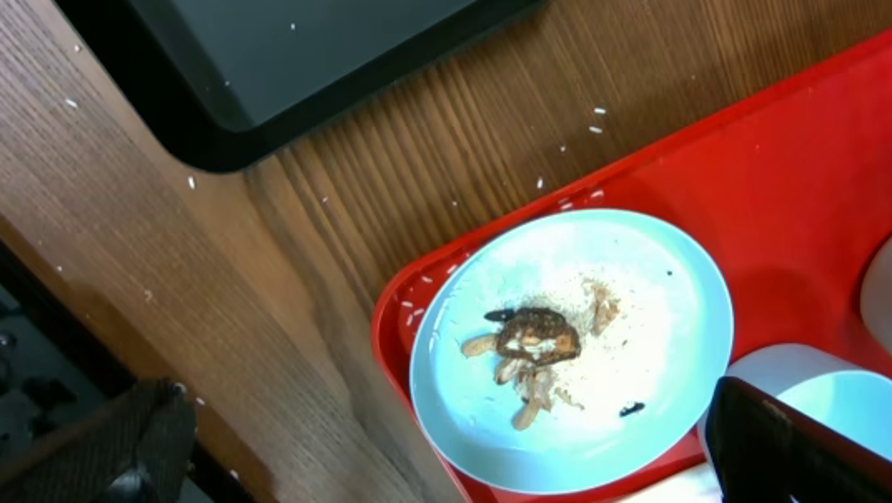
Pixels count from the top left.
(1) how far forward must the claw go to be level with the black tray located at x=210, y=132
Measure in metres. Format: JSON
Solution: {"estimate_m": 0.167}
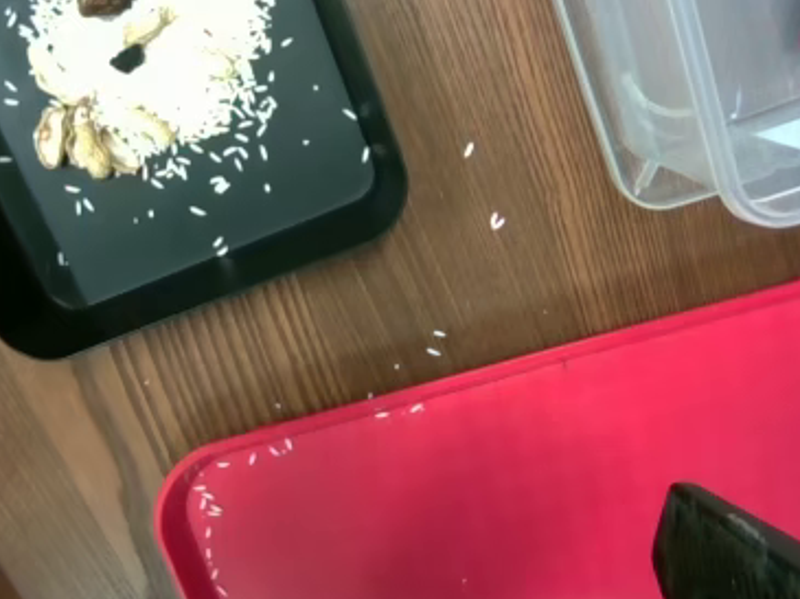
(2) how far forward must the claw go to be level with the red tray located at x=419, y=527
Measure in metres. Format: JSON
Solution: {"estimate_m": 0.206}
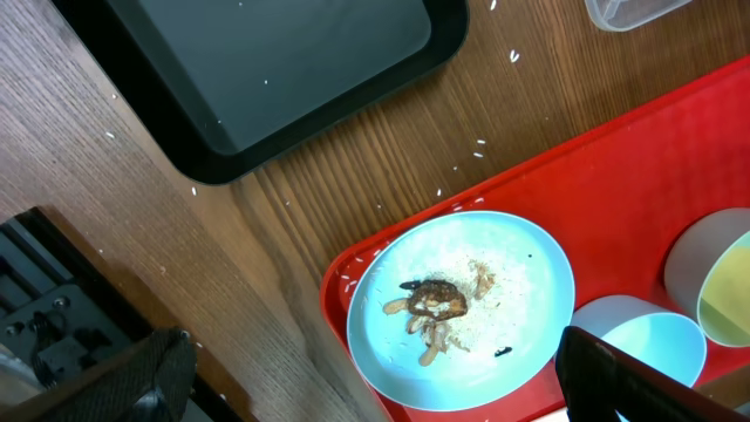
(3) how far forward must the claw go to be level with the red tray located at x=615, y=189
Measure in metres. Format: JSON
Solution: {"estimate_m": 0.210}
